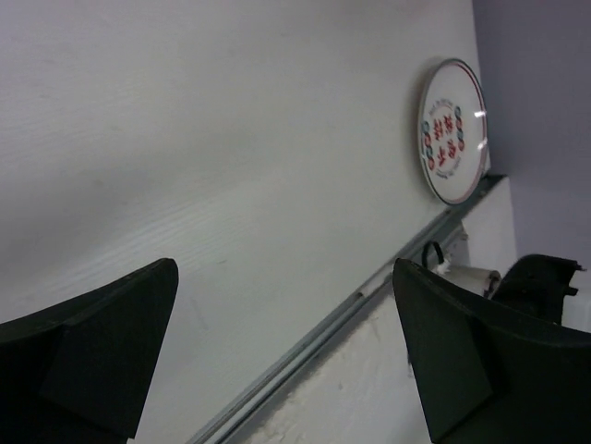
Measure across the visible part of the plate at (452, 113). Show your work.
Actual size ≈ 19.6 cm
Edges: (448, 59), (456, 203)
Size in pixels = √((456 − 448)² + (203 − 59)²) = 144 px
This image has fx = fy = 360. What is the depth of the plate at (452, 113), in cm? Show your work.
Distance = focal length × actual size ÷ size in pixels = 360 × 19.6 ÷ 144 = 49.0 cm
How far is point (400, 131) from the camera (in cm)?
43.3
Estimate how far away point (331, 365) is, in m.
0.383
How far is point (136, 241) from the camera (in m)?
0.242
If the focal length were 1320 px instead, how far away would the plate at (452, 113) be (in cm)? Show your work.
Distance = focal length × actual size ÷ size in pixels = 1320 × 19.6 ÷ 144 = 179.7 cm
